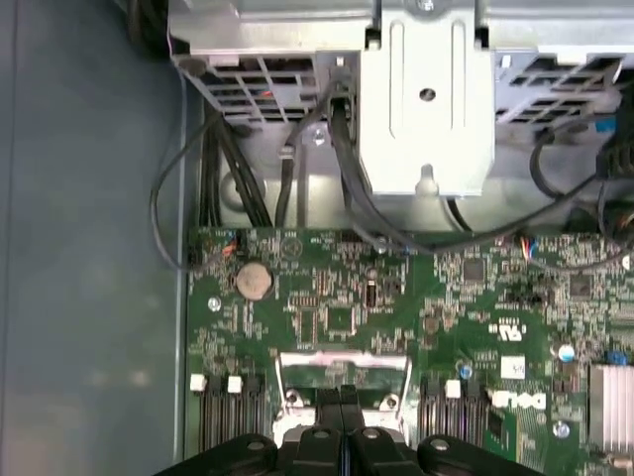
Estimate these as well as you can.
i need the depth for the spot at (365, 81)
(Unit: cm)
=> It's 14.3cm away.
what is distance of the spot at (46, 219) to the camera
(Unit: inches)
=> That's 4.6in.
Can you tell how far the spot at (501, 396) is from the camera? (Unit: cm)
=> The depth is 19.6cm.
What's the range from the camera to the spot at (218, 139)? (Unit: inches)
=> Estimated at 9.2in.
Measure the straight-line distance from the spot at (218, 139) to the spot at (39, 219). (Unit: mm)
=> The distance is about 135mm.
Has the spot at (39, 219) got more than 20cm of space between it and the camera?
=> No
